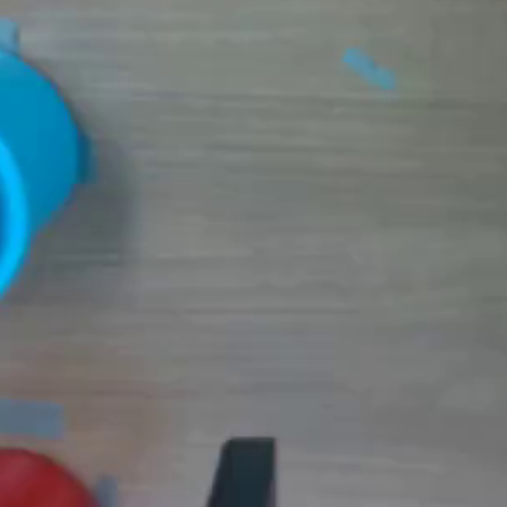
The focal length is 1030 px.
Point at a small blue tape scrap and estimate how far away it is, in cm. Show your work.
Position in the image: (354, 59)
Opposite edges: (344, 52), (394, 87)
Size in pixels = sqrt((394 - 344)**2 + (87 - 52)**2) = 61 px
Physical size ~ 2.4 cm
Depth = focal length * physical size / size in pixels = 1030 * 2.4 / 61 = 40.5 cm
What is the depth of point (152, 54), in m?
0.416
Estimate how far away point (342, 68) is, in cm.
40.9
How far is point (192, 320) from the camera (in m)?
0.447
